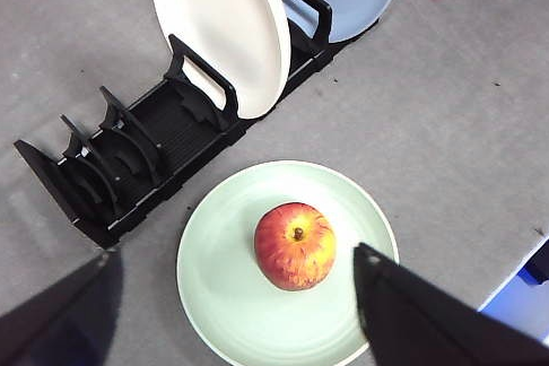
Should a centred tool travel towards or away from the left side of the frame to grab the rack @ (112, 174)?
A. towards
B. away from
A.
To set a sponge in the same half of the image as the part of the rack @ (112, 174), should the robot put it in the left or right half?
A. left
B. right
A.
